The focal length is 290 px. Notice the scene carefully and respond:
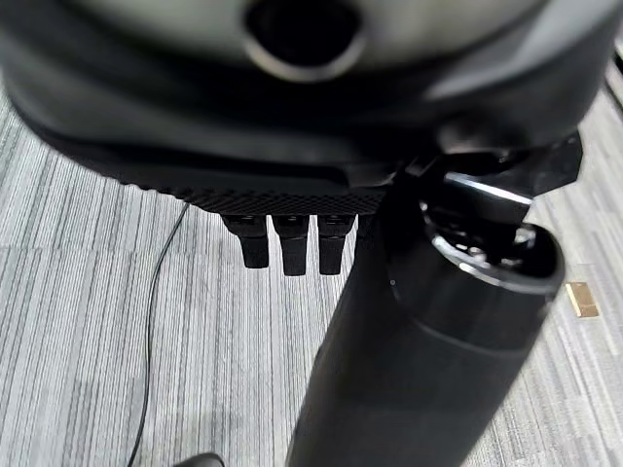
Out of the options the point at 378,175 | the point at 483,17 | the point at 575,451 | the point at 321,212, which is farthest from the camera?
the point at 575,451

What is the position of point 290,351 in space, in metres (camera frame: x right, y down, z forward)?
(-0.071, 0.219, 0.605)

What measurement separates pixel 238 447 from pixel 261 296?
270 mm

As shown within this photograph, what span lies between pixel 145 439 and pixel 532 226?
0.631 metres

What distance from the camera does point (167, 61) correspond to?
0.046m

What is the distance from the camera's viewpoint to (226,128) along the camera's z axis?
0.055 meters

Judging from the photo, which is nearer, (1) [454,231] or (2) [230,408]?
(1) [454,231]

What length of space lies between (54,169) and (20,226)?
0.129 m

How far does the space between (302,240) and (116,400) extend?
550 mm

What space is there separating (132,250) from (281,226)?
58.1 cm

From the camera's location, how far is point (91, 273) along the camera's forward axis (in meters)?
0.562

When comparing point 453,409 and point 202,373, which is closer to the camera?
point 453,409

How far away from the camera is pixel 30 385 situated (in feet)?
1.572

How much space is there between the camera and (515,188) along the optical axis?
6.4cm

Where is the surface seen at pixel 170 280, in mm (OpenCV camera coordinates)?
(-309, 71, 590)

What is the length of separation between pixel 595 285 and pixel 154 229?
1298 mm

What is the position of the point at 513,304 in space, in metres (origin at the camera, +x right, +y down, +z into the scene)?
(0.039, 0.012, 0.060)

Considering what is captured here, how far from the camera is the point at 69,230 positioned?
57.6 cm

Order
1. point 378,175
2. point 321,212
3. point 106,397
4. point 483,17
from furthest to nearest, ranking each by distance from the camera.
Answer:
point 106,397 → point 321,212 → point 378,175 → point 483,17

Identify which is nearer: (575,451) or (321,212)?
(321,212)

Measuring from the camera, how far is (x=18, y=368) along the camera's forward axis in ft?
1.597

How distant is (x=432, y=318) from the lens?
63mm

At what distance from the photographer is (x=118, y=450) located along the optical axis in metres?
0.477
